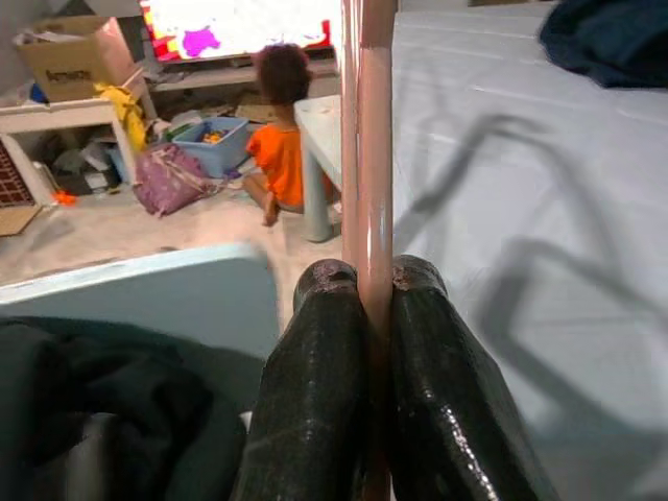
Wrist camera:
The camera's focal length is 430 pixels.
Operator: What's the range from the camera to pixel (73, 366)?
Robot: 25.9 centimeters
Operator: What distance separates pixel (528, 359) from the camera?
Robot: 12.9 centimeters
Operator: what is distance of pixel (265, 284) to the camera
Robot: 38.3 centimeters
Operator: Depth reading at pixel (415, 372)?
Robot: 6.3 centimeters
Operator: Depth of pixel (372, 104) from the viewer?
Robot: 8.8 centimeters
